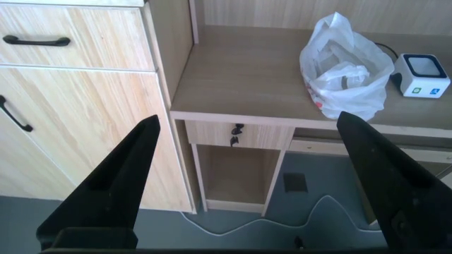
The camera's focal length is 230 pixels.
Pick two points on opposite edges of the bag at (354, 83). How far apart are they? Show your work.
True size ≈ 25.7 cm
Opposite edges: (308, 42), (383, 109)
Size in pixels = √((383 − 308)² + (109 − 42)²) = 101 px
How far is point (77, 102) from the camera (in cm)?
52.9
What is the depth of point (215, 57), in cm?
66.4
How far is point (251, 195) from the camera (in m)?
0.949
